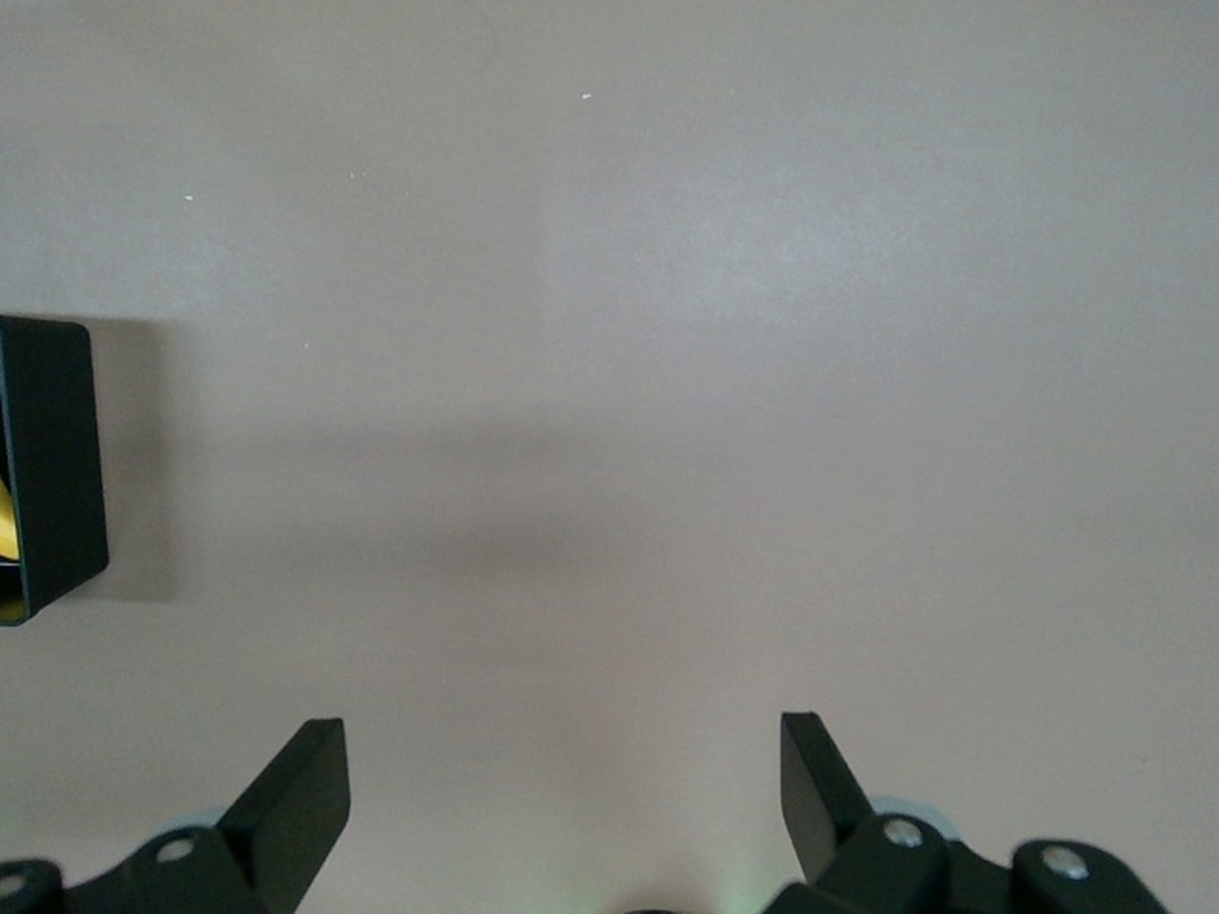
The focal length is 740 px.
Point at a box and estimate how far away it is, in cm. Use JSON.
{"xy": [48, 467], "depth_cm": 56.8}
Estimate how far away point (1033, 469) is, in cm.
61.4
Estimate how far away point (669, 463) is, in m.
0.627
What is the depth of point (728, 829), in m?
0.693
